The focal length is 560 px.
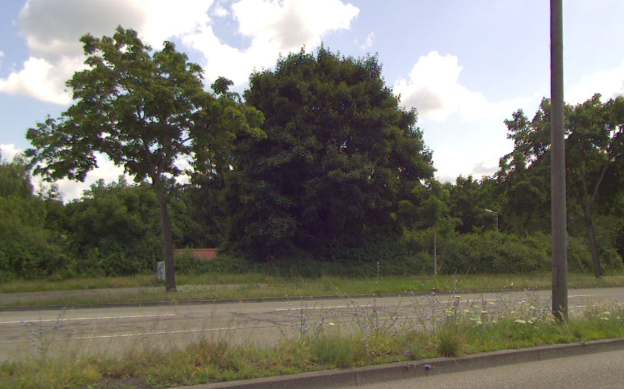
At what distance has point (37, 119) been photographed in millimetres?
19600

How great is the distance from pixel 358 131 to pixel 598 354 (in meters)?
23.2

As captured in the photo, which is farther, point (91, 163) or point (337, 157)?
point (337, 157)

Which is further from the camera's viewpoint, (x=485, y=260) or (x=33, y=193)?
(x=33, y=193)

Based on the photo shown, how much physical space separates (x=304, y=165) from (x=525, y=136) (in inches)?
551

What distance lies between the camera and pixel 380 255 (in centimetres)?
3075

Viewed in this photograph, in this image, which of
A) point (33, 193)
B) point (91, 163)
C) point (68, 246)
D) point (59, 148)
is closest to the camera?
point (59, 148)

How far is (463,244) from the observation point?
1408 inches

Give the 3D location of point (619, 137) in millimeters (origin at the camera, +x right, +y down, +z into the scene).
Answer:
(16267, -2860, 30170)

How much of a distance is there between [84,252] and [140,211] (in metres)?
3.21

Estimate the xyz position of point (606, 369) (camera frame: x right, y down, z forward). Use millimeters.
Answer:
(3548, 2025, 6636)

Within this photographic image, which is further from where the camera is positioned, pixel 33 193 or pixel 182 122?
pixel 33 193

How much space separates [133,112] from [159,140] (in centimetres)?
125

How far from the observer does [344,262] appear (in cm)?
2949

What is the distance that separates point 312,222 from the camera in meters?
34.5

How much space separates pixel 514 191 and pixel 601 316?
22.5 metres

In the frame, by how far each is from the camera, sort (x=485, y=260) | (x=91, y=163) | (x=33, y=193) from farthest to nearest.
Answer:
(x=33, y=193) → (x=485, y=260) → (x=91, y=163)

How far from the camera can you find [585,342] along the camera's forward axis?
7.94 m

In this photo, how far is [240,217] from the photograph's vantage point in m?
30.5

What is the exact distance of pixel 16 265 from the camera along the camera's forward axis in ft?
76.1

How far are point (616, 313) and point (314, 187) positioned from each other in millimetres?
19771

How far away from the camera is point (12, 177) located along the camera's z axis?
1830 inches

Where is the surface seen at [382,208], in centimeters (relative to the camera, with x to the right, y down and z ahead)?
(401, 78, 3182)
